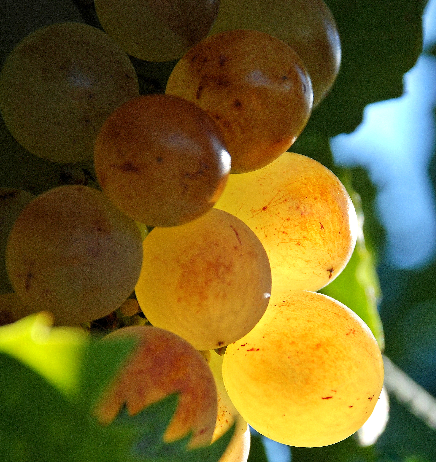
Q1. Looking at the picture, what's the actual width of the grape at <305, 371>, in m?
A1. 0.018 meters

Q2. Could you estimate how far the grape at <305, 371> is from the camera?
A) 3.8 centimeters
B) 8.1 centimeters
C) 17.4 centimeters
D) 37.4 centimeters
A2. B

